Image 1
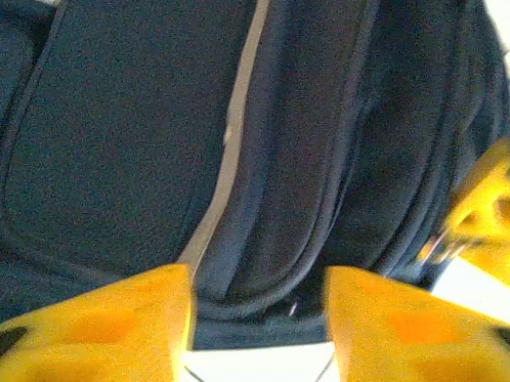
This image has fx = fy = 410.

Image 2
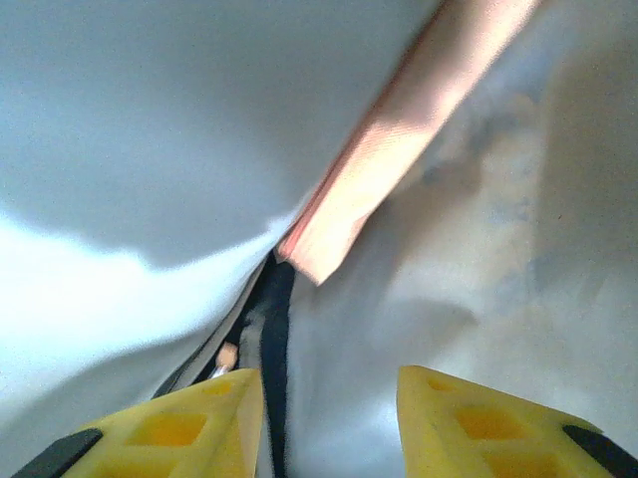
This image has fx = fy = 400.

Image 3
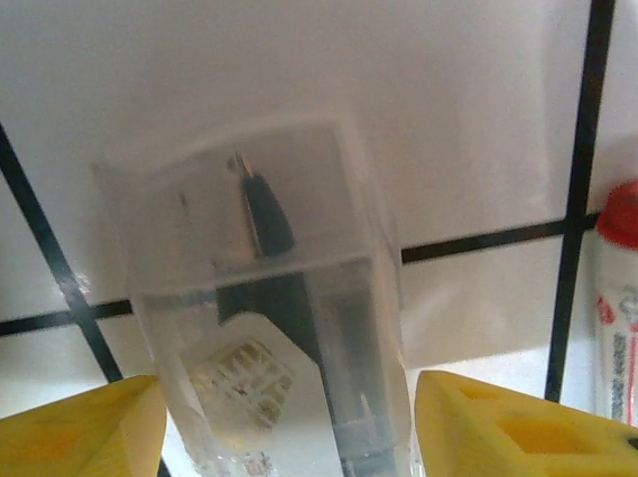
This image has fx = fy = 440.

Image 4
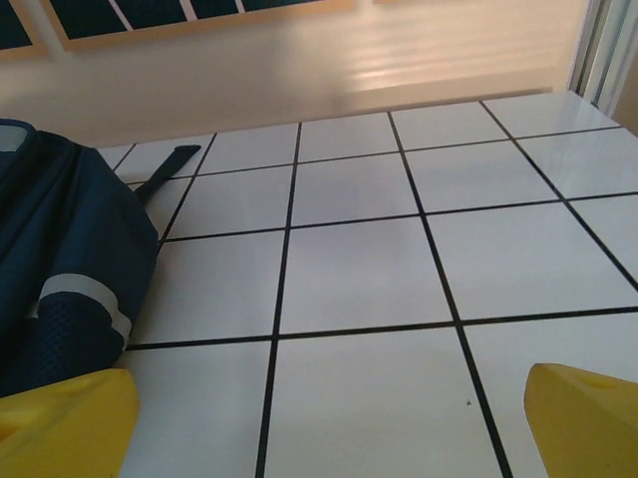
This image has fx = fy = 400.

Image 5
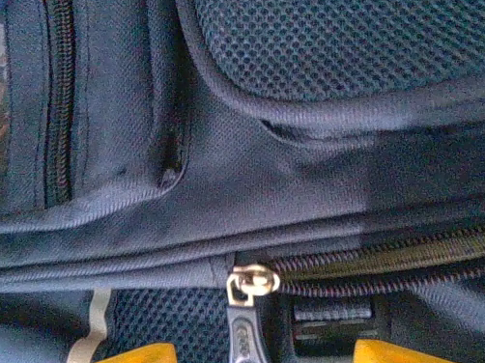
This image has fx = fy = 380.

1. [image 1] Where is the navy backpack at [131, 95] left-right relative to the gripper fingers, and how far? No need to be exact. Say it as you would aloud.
Left: seven centimetres
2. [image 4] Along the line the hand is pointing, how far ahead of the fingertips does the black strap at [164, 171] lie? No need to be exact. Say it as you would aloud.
Thirty-one centimetres
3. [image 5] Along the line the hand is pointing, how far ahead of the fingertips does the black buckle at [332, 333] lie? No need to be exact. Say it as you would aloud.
Two centimetres
